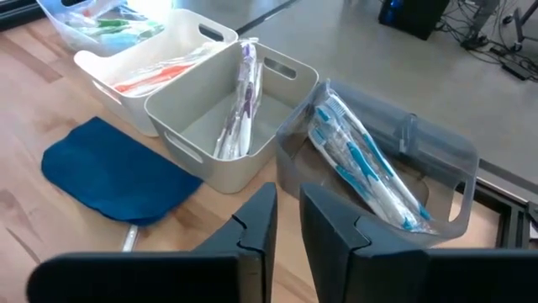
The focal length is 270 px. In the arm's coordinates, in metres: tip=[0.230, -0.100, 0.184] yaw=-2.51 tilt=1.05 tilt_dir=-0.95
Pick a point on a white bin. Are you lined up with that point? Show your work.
White bin: at (187, 108)
Spot straight below the gripper: (275, 298)
Gap right in the image: about -0.116 m
Gap up in the image: about 0.224 m
Image right, in the arm's axes = (cos(yaw), sin(yaw)) = (cos(-2.51), sin(-2.51)) = (-0.807, -0.590)
Image up, in the arm's axes = (-sin(yaw), cos(yaw)) = (0.590, -0.807)
Move = gap right * image right + gap up * image up = -0.116 * (-0.807, -0.590) + 0.224 * (0.590, -0.807) = (0.226, -0.112) m
Goal = tip + move = (0.230, -0.100) + (0.226, -0.112) = (0.456, -0.212) m
Distance to move = sqrt(0.226^2 + (-0.112)^2) = 0.252 m
Lined up (within 0.02 m)? 0.252 >= 0.02, so no
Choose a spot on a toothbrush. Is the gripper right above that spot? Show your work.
Toothbrush: at (334, 103)
Spot straight below the gripper: (275, 298)
Gap right in the image: about 0.076 m
Gap up in the image: about 0.206 m
Image right, in the arm's axes = (cos(yaw), sin(yaw)) = (cos(-2.51), sin(-2.51)) = (-0.807, -0.590)
Image up, in the arm's axes = (-sin(yaw), cos(yaw)) = (0.590, -0.807)
Move = gap right * image right + gap up * image up = 0.076 * (-0.807, -0.590) + 0.206 * (0.590, -0.807) = (0.060, -0.211) m
Goal = tip + move = (0.230, -0.100) + (0.060, -0.211) = (0.290, -0.311) m
Distance to move = sqrt(0.060^2 + (-0.211)^2) = 0.219 m
Lined up (within 0.02 m)? 0.219 >= 0.02, so no
